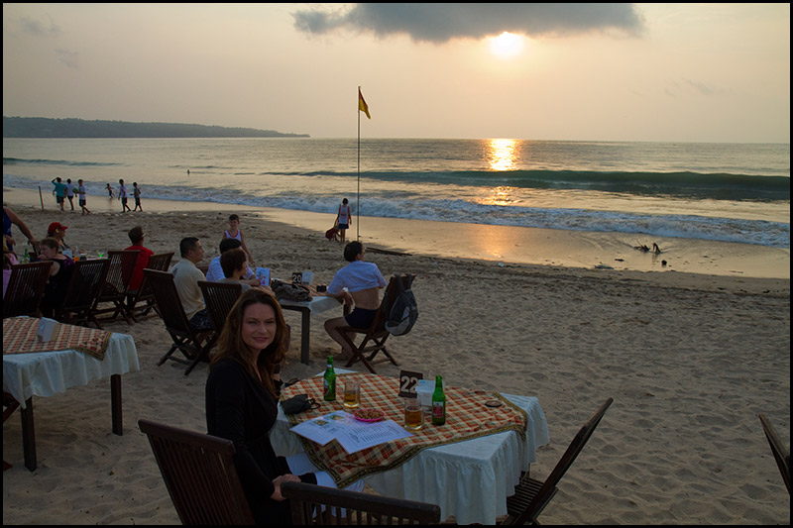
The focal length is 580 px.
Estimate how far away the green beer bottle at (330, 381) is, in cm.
316.0
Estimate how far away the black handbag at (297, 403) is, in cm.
296.1
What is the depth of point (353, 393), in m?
3.072
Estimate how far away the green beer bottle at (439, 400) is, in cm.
285.0
